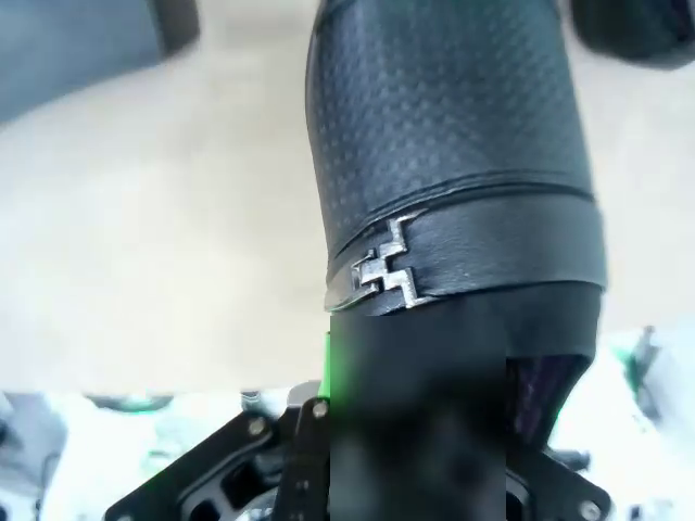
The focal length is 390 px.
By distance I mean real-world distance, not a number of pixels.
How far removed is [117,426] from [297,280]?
0.487 metres

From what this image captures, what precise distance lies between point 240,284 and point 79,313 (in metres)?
0.165

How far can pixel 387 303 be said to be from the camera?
95 mm

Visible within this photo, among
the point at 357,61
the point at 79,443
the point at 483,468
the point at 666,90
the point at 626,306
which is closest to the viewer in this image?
the point at 483,468

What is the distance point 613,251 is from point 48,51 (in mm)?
443

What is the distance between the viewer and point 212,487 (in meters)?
0.081

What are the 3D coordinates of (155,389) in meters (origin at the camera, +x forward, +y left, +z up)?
(0.353, 0.193, -0.119)

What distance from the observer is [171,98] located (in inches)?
8.81

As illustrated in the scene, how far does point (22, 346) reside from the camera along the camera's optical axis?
0.321 metres

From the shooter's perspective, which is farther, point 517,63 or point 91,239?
point 91,239

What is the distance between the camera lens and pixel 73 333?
0.314 m

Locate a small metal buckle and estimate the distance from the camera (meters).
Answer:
(382, 271), 0.096 meters

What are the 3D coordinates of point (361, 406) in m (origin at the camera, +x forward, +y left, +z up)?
(0.095, -0.003, -0.034)

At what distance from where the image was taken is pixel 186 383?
0.350 meters

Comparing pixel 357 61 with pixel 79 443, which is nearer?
pixel 357 61

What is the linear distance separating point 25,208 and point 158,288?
141 mm

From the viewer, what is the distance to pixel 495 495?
0.073 m

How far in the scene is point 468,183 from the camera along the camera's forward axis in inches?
3.56
